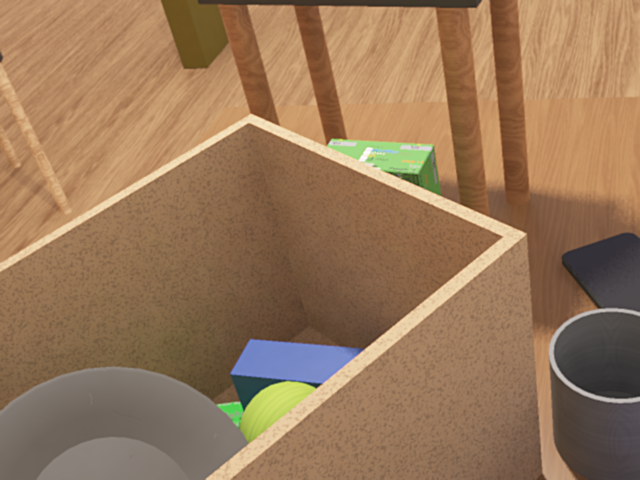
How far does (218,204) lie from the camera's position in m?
0.630

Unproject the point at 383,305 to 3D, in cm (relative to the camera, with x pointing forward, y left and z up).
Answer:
(61.5, -4.8, -4.9)

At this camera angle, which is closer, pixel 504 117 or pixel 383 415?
pixel 383 415

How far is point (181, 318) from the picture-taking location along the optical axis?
2.123 feet

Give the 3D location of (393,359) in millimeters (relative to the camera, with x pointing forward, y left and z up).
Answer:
(414, -37, -60)

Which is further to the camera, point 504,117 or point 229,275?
point 504,117

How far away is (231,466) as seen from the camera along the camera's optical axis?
0.371 metres

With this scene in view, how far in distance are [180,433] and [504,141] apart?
1.410ft

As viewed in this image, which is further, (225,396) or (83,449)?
(225,396)

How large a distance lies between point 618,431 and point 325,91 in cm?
46.9

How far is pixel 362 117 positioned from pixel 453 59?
16.09 inches

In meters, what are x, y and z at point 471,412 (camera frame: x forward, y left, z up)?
(0.486, -0.090, -0.102)

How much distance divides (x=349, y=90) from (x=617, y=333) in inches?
73.29

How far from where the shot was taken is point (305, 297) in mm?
722

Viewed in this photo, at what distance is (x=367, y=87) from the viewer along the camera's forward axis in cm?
236.6

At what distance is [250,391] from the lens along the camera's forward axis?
61.5 centimetres

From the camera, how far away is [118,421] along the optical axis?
1.739 feet

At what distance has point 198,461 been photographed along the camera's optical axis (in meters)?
0.535

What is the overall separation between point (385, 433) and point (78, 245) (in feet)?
0.845

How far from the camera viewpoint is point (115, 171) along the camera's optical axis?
2.286 m

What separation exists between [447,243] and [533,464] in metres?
0.183

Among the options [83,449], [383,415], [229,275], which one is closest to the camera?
[383,415]

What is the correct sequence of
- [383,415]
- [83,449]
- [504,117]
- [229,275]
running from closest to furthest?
[383,415], [83,449], [229,275], [504,117]
